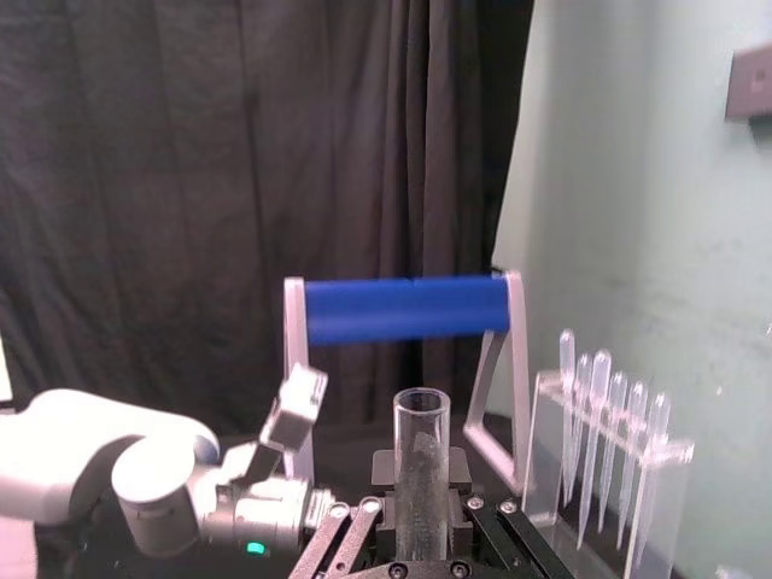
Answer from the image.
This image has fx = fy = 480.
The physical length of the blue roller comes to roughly twenty-six centimetres.
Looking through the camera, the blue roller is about fifty-six centimetres away.
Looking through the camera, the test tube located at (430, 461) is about fifteen centimetres away.
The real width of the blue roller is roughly seven centimetres.
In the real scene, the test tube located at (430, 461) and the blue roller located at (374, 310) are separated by forty-two centimetres, point to point.
